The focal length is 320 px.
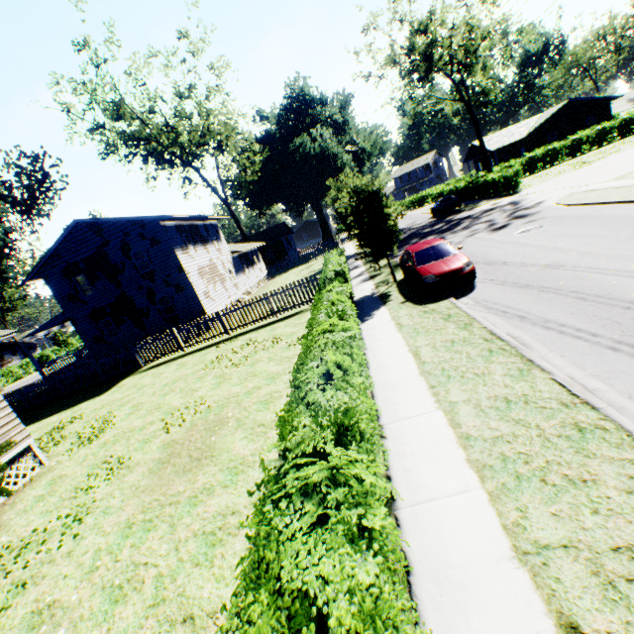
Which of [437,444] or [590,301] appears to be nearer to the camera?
[437,444]

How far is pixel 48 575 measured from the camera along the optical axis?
19.1 ft

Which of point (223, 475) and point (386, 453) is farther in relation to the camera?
point (223, 475)

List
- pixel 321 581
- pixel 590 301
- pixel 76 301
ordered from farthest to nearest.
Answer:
pixel 76 301 → pixel 590 301 → pixel 321 581

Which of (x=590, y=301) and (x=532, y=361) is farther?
(x=590, y=301)

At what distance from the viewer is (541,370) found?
18.6 feet

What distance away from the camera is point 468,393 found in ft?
19.2

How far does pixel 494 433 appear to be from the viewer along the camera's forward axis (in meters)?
4.79

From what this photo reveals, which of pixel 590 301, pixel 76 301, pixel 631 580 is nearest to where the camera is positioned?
pixel 631 580

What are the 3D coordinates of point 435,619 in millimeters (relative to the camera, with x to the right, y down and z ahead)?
(1135, 2901, 3039)

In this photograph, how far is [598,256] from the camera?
9.47 metres

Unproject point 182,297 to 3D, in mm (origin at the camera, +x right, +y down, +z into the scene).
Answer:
(-9640, -1387, 22766)

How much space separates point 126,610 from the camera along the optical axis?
178 inches

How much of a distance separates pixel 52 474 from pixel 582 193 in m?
27.0

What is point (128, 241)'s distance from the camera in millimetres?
21812

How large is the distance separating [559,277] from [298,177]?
162 feet

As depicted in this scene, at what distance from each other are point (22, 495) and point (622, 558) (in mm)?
13567

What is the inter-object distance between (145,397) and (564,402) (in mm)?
14594

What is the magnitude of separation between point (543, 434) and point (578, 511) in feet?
3.91

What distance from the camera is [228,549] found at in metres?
4.82

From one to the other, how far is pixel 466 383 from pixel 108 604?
269 inches

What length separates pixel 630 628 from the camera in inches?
99.3

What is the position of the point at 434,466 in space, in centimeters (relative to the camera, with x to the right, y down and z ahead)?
(173, 220, 467)
